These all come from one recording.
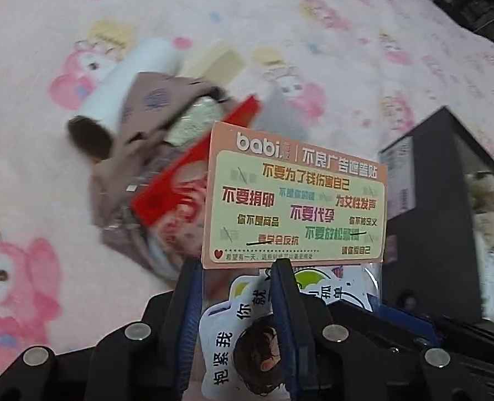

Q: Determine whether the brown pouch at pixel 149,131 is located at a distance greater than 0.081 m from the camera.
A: yes
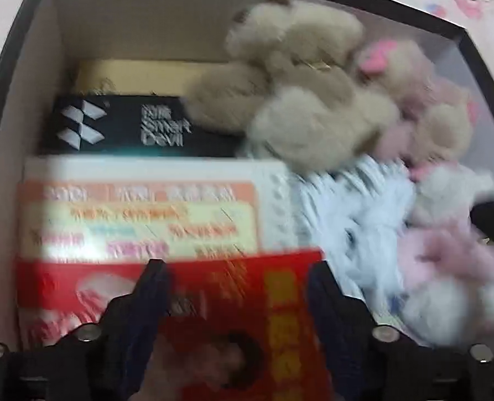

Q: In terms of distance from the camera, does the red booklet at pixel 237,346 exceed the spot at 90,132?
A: no
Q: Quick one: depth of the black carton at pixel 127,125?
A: 0.168 m
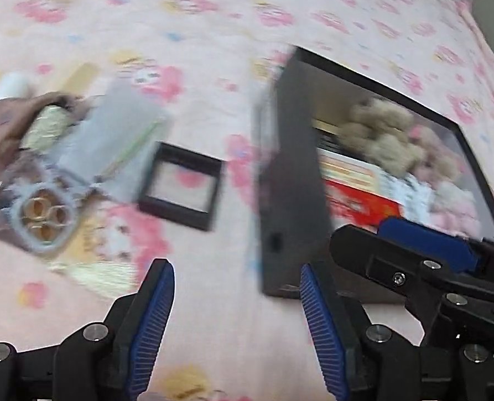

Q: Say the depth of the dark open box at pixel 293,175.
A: 0.283 m
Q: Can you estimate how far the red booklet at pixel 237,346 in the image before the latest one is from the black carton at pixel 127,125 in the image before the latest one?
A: 0.122 m
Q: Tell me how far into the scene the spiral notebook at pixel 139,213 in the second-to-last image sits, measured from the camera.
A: 0.140 m
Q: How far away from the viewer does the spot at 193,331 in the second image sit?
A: 0.133 m
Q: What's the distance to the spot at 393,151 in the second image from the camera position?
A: 0.203 m
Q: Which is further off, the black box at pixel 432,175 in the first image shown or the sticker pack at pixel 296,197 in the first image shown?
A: the black box
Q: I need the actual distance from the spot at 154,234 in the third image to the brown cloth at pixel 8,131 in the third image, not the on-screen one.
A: 0.152 m
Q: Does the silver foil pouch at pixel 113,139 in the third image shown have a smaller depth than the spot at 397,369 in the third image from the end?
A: no
